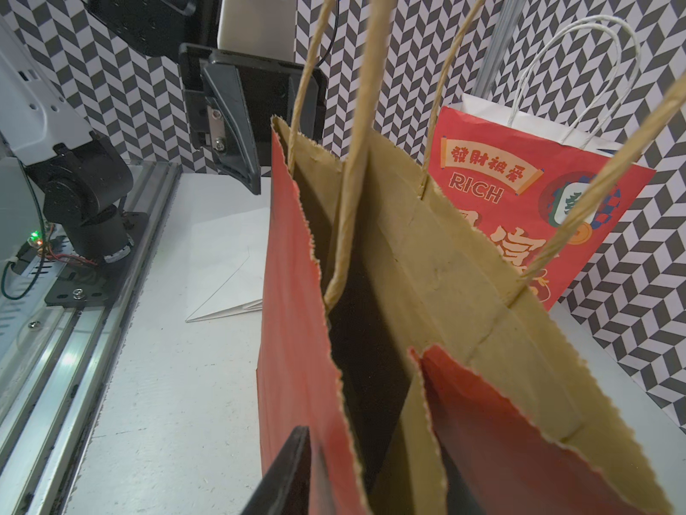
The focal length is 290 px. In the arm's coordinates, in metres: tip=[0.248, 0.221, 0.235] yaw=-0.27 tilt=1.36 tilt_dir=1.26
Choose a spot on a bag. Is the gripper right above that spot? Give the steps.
Bag: pixel (514, 177)
Spot straight below the gripper: below the picture
Gap right in the picture ≈ 0.174 m
Gap up in the picture ≈ 0.256 m
Picture right, in the arm's axes = (cos(yaw), sin(yaw)) = (cos(-0.27), sin(-0.27)) = (0.964, -0.267)
Picture up, in the arm's axes = (-sin(yaw), cos(yaw)) = (0.267, 0.964)
Move = gap right × picture right + gap up × picture up = 0.174 × (0.964, -0.267) + 0.256 × (0.267, 0.964) = (0.236, 0.200) m
Goal = tip + move = (0.248, 0.221) + (0.236, 0.200) = (0.484, 0.421) m
Distance to move = √(0.236² + 0.200²) = 0.309 m
Lined up (within 0.02 m)? 0.309 ≥ 0.02, so no
